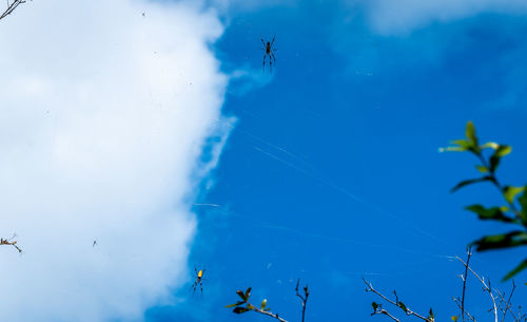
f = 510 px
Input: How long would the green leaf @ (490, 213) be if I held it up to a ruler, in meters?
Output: Somewhere around 0.05 m.
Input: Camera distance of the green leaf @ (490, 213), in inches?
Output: It's about 19 in away.
